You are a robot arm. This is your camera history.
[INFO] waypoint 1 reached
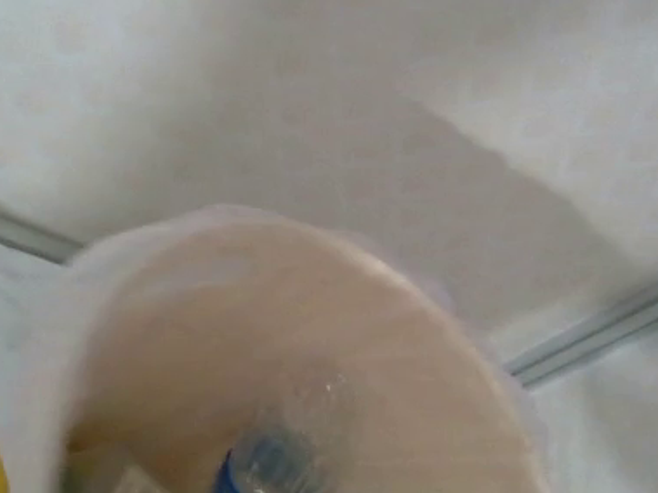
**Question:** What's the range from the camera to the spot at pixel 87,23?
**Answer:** 441 mm

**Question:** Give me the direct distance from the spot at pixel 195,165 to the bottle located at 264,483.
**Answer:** 260 mm

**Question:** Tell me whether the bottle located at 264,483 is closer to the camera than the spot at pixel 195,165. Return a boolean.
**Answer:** True

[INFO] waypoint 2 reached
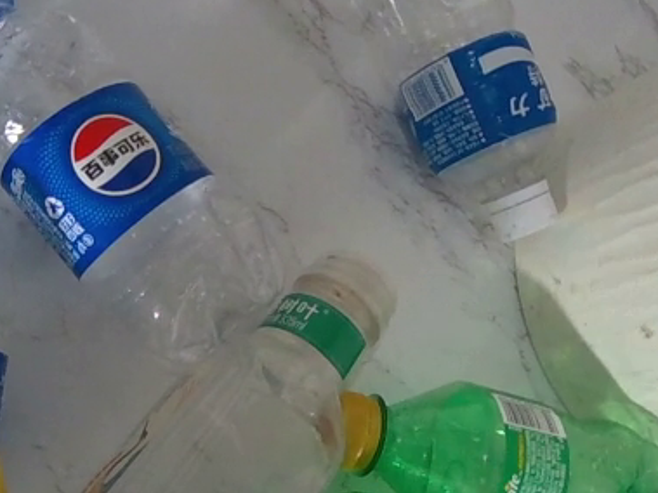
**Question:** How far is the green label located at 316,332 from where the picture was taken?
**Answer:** 249 mm

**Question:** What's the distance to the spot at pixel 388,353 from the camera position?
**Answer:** 310 mm

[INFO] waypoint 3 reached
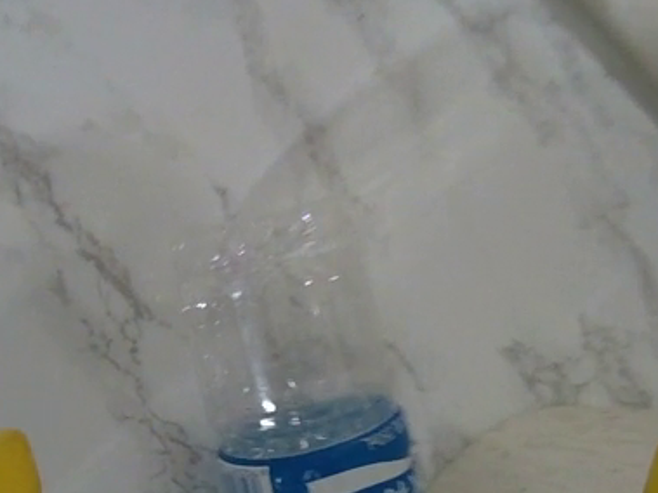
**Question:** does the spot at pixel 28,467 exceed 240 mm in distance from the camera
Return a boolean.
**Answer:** False

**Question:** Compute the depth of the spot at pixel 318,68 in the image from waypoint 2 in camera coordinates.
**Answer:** 325 mm

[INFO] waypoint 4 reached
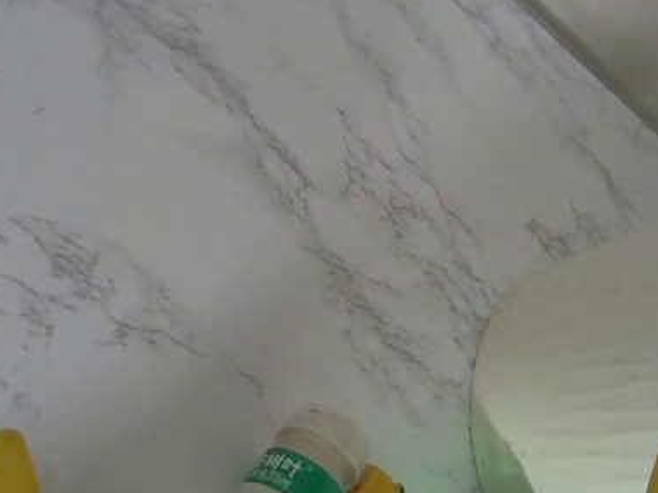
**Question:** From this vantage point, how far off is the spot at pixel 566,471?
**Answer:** 319 mm

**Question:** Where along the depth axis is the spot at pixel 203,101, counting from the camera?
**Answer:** 342 mm

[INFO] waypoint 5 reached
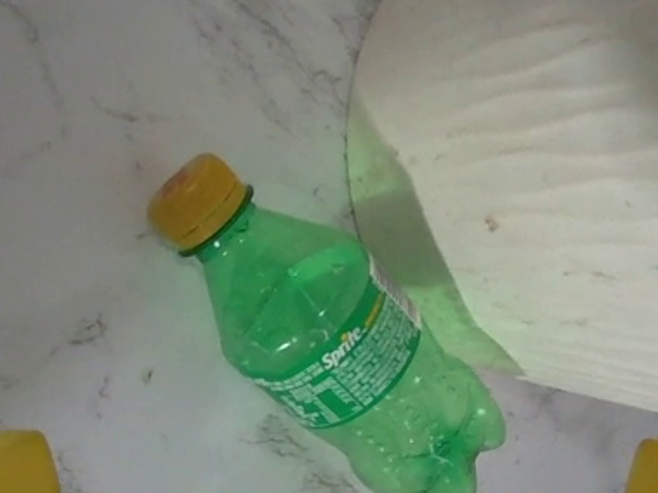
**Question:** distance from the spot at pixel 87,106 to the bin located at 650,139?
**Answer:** 170 mm

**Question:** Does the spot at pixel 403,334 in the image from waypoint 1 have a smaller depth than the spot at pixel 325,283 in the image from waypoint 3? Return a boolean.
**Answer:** False

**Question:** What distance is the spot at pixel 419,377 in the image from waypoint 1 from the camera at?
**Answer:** 385 mm

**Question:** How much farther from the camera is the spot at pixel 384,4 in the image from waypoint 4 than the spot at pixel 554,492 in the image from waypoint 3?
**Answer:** 195 mm

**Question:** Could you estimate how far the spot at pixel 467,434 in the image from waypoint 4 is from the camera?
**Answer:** 380 mm

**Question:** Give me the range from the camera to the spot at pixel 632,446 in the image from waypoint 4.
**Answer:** 287 mm

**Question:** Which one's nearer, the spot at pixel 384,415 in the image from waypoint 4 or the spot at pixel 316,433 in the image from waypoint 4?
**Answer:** The spot at pixel 316,433 in the image from waypoint 4

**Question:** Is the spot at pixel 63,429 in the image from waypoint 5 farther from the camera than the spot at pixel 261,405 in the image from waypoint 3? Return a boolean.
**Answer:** False

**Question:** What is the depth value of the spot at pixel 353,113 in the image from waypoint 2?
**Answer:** 329 mm

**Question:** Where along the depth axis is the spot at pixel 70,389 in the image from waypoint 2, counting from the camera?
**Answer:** 242 mm

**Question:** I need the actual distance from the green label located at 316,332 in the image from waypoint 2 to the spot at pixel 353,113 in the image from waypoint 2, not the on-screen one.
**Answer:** 126 mm

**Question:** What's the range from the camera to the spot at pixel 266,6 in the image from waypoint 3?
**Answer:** 272 mm

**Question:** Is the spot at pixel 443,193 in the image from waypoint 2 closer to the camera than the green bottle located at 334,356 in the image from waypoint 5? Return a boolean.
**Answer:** False

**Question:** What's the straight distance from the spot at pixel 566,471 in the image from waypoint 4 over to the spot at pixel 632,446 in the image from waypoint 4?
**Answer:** 42 mm

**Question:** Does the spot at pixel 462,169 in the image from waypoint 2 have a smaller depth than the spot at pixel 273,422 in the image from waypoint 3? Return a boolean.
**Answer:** False

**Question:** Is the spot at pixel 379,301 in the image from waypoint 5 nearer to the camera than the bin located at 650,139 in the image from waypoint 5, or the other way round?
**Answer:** The bin located at 650,139 in the image from waypoint 5

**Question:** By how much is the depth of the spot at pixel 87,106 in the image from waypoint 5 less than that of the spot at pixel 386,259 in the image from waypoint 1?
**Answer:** 145 mm

